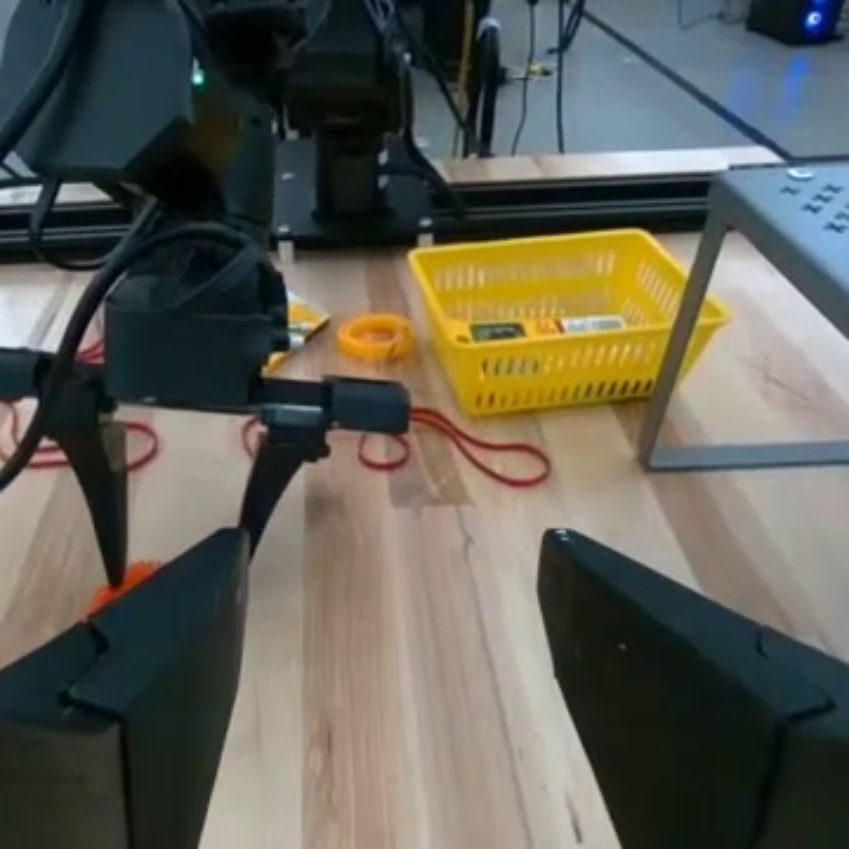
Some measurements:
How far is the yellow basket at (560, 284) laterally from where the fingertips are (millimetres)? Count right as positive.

145

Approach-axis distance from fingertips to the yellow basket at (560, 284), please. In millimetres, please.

405

